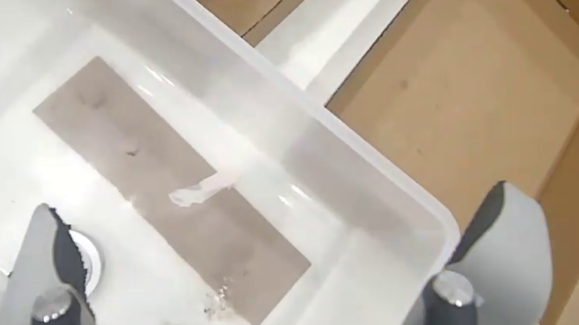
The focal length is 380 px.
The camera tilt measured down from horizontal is 70°.
